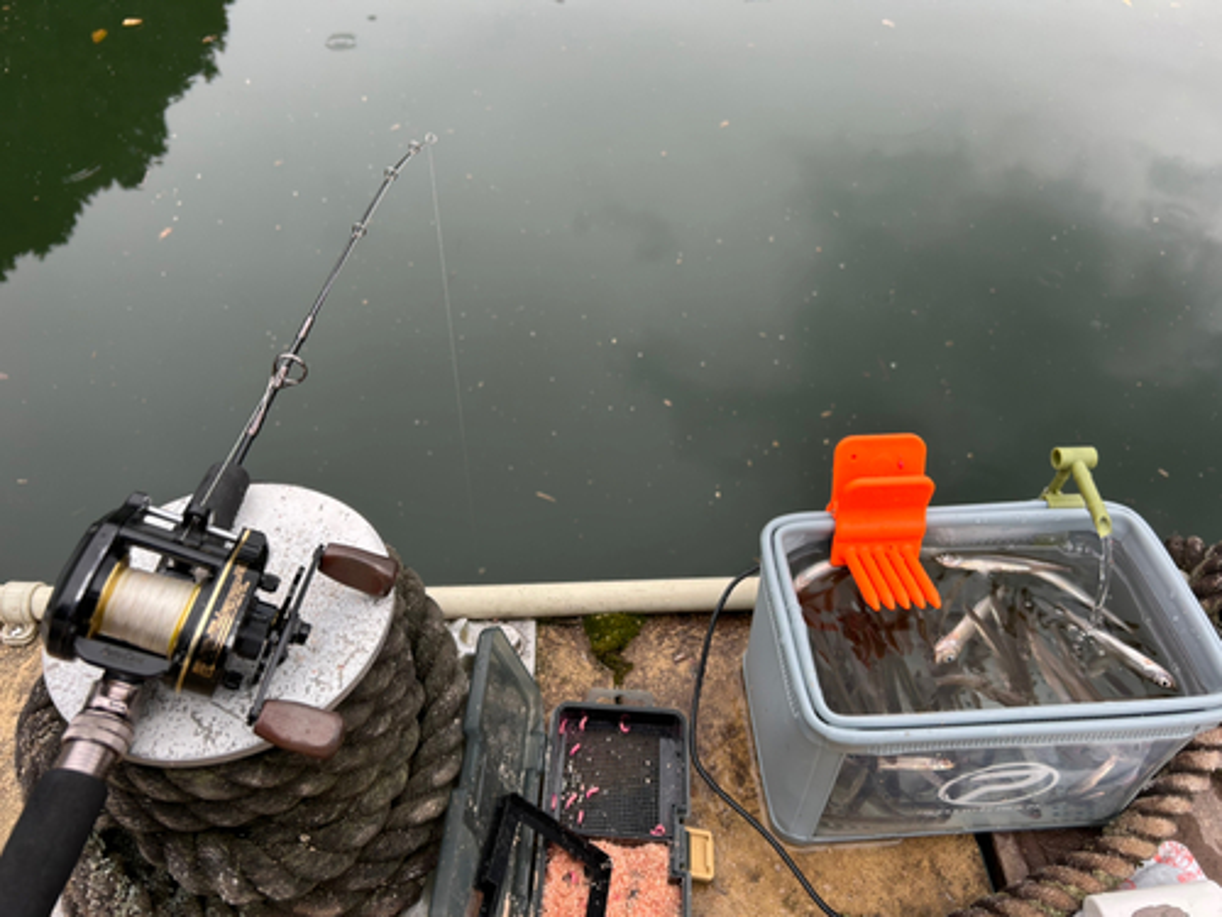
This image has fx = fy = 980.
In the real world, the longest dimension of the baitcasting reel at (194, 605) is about 10.9 centimetres.
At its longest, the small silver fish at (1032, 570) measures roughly 10.1 centimetres.
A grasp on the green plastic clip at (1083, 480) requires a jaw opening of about 2.5 centimetres.
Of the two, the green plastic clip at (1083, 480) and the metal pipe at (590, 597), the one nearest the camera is the green plastic clip.
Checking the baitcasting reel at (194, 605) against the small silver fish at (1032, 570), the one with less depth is the baitcasting reel.
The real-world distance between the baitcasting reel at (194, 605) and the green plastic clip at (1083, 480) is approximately 36.9 centimetres.
